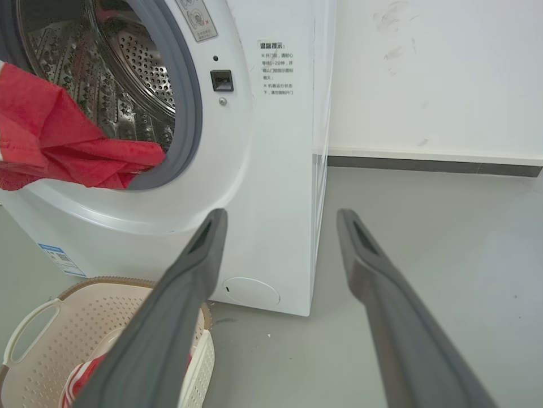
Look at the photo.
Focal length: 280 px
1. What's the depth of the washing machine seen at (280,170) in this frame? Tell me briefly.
About 13.1 inches from the camera.
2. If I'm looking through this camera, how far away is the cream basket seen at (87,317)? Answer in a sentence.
The depth is 21.4 inches.
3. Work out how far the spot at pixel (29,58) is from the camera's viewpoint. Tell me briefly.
16.9 inches from the camera.
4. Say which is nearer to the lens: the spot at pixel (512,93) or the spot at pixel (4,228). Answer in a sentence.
The closer one is the spot at pixel (512,93).
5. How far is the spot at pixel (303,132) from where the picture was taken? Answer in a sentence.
I'd estimate 11.6 inches.
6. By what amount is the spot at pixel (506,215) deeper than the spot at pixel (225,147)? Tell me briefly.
By about 15.7 inches.
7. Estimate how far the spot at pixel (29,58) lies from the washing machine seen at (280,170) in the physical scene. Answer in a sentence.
I'd say 17.7 inches.
